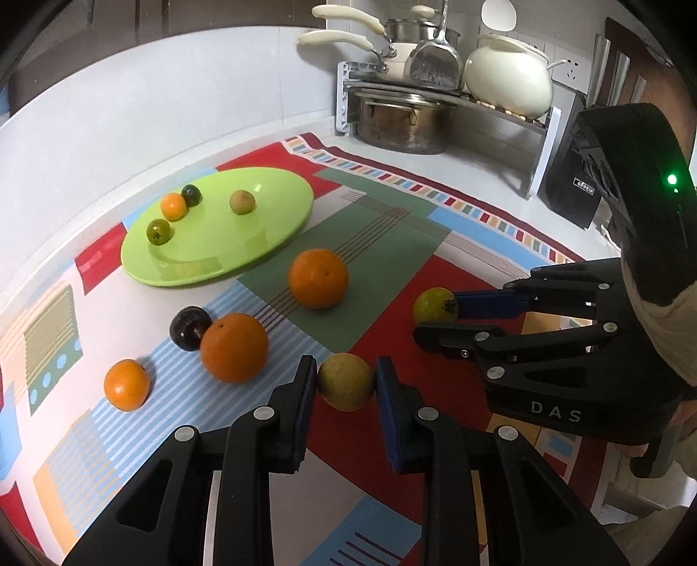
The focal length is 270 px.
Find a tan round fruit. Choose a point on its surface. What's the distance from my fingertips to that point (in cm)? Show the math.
Where the fingertips would meet: pixel (344, 364), depth ~ 13.1 cm
Tan round fruit: pixel (345, 382), depth ~ 10.9 cm
Forward = object depth - fingertip depth = 10.9 - 13.1 = -2.2 cm
Right of the fingertips ~ 0.0 cm
Down from the fingertips ~ 0.2 cm
Distance = sqrt(forward**2 + right**2 + down**2) = sqrt((-2.2)**2 + 0.0**2 + 0.2**2) = 2.2 cm
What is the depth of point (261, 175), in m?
0.308
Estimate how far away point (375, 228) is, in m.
0.257
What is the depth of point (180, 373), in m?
0.149
